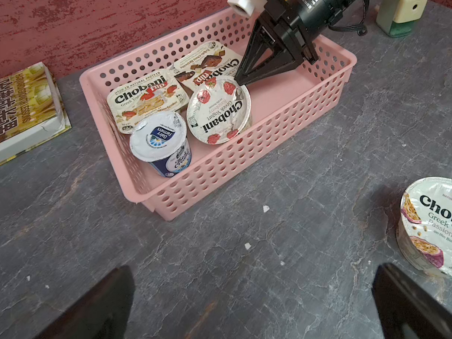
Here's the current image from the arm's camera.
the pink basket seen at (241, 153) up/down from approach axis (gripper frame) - Down by 78 mm.
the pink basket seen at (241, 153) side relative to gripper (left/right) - Left.
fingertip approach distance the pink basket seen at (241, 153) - 215 mm.
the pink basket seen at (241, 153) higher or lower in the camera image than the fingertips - Higher.
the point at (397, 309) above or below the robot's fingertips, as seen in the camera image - Below.
